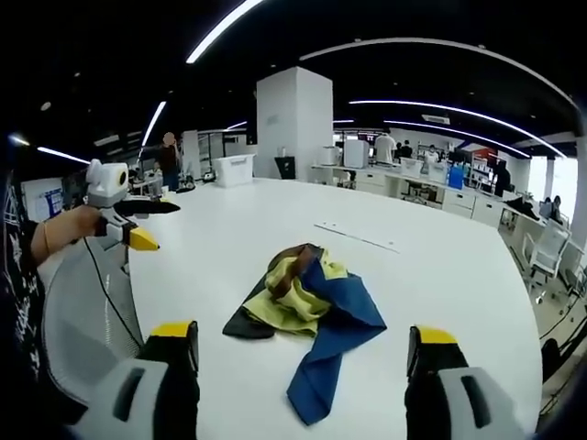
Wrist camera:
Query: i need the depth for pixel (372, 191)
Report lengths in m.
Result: Estimated at 2.31 meters.
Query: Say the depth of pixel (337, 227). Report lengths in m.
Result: Roughly 0.62 meters.
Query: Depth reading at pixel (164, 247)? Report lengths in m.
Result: 0.51 meters.
